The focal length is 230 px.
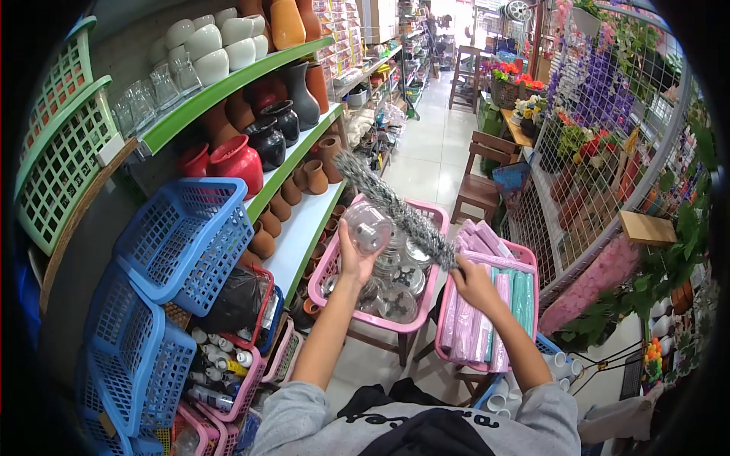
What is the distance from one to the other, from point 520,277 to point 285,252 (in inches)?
36.70

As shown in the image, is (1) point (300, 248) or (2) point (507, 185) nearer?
(1) point (300, 248)

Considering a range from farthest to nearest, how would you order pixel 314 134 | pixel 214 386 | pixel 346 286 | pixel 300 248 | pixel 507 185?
pixel 507 185 > pixel 300 248 > pixel 314 134 > pixel 214 386 > pixel 346 286

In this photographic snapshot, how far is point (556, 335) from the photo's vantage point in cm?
75.4

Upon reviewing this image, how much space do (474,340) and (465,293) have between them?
25.0 centimetres

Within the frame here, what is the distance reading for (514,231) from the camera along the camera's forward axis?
1388 millimetres

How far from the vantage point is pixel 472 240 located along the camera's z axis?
2.272 ft

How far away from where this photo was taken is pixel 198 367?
51.7 centimetres

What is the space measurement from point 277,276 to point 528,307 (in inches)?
36.70

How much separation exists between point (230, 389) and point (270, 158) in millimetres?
758

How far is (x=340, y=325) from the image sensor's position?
377 mm

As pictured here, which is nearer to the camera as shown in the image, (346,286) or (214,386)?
(346,286)

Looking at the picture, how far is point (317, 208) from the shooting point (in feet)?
3.816

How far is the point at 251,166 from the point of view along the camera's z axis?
1.819 feet

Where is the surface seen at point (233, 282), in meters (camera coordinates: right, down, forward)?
(-0.401, 0.165, 0.584)

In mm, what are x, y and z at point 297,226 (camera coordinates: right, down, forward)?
(-349, 5, 1081)

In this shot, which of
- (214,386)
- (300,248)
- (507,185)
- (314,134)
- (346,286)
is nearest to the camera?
(346,286)

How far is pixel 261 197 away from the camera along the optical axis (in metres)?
0.633

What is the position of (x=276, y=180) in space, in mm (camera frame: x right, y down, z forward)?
(-297, -145, 684)

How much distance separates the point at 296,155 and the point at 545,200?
1212 mm

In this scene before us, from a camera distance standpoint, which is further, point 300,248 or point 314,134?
point 300,248

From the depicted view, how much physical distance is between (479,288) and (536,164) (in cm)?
119.4

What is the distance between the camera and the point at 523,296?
58.2cm
